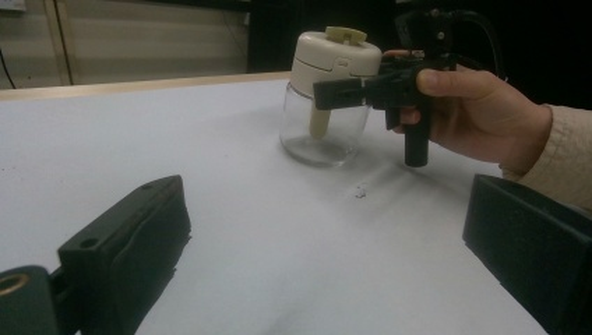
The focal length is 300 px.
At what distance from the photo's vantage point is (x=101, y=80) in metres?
1.36

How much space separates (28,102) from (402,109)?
371 millimetres

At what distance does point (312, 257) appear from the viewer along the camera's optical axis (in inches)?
7.85

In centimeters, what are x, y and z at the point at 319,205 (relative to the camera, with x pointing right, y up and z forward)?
(1.9, -3.1, 25.0)

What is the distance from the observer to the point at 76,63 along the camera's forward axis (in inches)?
49.58

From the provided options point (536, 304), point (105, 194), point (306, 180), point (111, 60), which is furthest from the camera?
point (111, 60)

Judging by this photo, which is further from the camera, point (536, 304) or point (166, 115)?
point (166, 115)

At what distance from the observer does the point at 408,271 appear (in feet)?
0.67

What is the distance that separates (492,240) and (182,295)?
14.6cm

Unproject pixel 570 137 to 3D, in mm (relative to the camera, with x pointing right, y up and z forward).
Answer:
(227, 25, 249)

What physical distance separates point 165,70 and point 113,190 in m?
1.54

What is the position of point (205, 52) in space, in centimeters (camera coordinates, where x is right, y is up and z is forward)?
(-49.9, 63.9, 167.1)

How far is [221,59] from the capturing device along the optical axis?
176.7 cm

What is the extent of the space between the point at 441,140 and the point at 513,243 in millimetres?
250

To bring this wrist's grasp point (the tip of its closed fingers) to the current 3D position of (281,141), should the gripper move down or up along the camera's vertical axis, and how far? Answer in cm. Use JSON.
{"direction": "up", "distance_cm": 3.5}

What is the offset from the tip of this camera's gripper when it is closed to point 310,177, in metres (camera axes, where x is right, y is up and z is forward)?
(0.004, -0.002, 0.170)

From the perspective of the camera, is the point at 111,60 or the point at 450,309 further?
the point at 111,60

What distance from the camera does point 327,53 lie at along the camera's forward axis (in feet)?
0.81

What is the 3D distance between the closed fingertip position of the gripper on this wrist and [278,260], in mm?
96

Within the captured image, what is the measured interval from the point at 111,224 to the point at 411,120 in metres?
0.27

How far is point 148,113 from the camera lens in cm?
33.5

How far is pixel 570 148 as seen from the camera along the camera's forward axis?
0.25 metres

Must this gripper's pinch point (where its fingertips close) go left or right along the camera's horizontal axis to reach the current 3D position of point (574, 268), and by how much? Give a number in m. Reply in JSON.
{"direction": "right", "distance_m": 0.047}

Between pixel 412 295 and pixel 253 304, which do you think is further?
pixel 412 295

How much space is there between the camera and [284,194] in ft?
0.83

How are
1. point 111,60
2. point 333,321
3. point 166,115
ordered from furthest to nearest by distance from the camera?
point 111,60
point 166,115
point 333,321

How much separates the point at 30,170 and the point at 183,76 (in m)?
1.57
